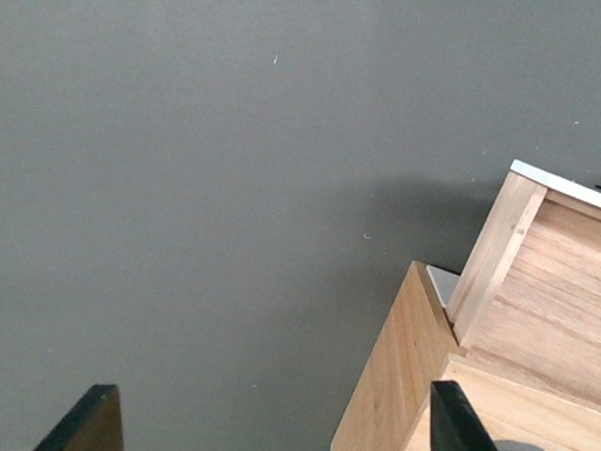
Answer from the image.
<question>distance camera the point at x=583, y=225
I need it in m.</question>
<answer>0.417</answer>
<question>Need to know how much deeper the point at x=520, y=320 is than the point at x=102, y=433. I need it in m.</question>
<answer>0.302</answer>
<question>Give me the range from the camera to the box at x=384, y=439. I need it in m.</question>
<answer>0.444</answer>
<question>Is it the point at x=257, y=10 or the point at x=131, y=406 that's closer to the camera?</question>
<answer>point at x=257, y=10</answer>
<question>Report the point-to-point distance between the point at x=131, y=406 and the point at x=257, y=10. I need it in m.</question>
<answer>0.483</answer>
<question>closer to camera: the point at x=233, y=0 or the point at x=251, y=363?</question>
<answer>point at x=233, y=0</answer>
